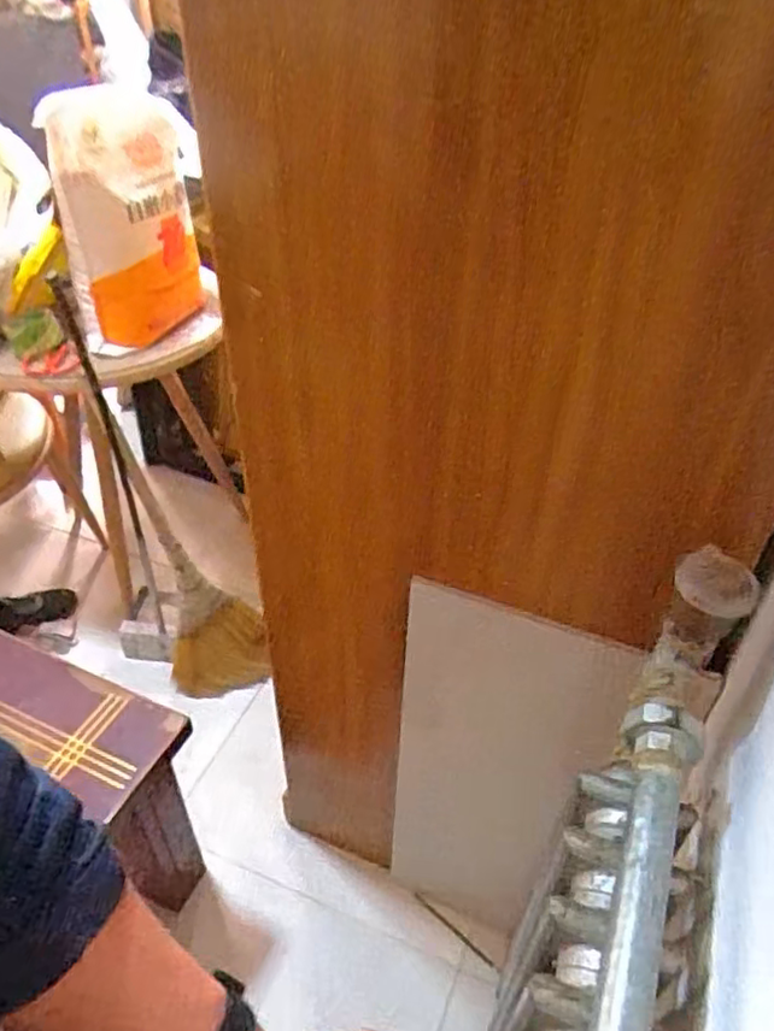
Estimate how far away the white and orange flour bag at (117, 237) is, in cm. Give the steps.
Endpoints: (92, 85), (154, 345)
True size ≈ 44.7 cm
Size in the image = √((154 - 92)² + (345 - 85)²) = 267 px
Focal length ≈ 730 px
Distance from the camera = focal length · true size / size in the image = 730 · 44.7 / 267 = 122.2 cm
